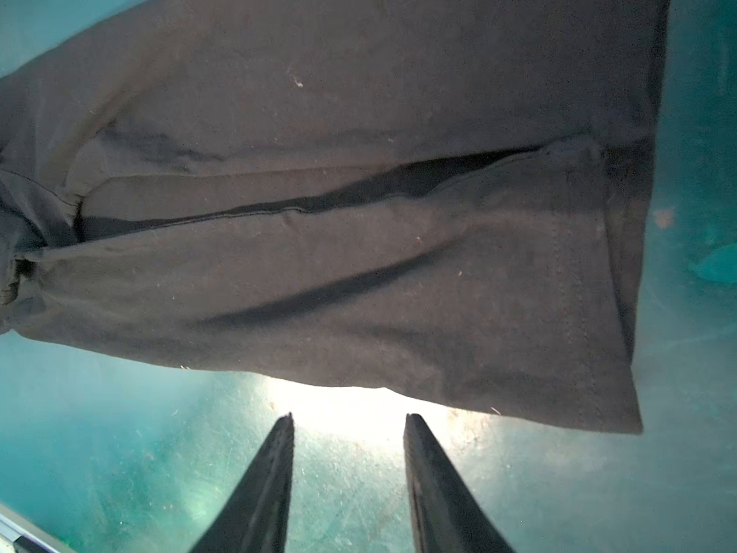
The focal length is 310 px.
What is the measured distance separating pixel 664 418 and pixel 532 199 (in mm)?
111

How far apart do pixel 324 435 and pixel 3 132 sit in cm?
37.7

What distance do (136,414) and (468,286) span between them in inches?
12.78

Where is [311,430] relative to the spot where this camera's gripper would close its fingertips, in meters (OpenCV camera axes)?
(-0.033, 0.056, 0.126)

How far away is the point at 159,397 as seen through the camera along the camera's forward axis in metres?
0.269

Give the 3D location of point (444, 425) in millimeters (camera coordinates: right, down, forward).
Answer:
(43, 81, 190)

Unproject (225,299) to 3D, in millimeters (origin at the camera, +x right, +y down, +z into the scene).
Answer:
(-104, 15, 217)

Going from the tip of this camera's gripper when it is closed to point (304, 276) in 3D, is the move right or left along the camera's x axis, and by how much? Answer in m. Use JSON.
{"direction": "left", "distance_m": 0.032}

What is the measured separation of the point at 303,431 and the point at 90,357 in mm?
242

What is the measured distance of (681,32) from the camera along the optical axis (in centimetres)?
12.2

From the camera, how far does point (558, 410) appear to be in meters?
0.167

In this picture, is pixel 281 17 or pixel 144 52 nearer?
pixel 281 17

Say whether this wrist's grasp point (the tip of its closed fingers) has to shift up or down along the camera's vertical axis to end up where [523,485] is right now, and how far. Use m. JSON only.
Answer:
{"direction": "down", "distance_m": 0.061}

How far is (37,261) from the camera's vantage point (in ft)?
0.822

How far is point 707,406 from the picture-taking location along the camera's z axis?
0.492 ft

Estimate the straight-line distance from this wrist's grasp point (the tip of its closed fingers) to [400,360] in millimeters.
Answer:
94

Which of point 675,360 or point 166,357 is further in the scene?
point 166,357

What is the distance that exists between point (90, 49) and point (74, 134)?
0.061 metres

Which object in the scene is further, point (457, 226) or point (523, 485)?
point (523, 485)

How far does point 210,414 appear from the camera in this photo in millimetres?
252

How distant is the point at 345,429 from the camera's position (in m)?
0.212

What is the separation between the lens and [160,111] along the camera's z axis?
0.649 feet

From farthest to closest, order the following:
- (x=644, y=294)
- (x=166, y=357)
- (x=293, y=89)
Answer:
(x=166, y=357)
(x=293, y=89)
(x=644, y=294)

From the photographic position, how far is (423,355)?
0.181 metres

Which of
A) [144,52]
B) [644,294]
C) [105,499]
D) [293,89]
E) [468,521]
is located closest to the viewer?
[468,521]

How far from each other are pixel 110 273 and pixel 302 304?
0.595 ft

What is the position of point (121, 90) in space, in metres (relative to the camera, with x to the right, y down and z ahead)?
(-0.178, -0.125, 0.203)
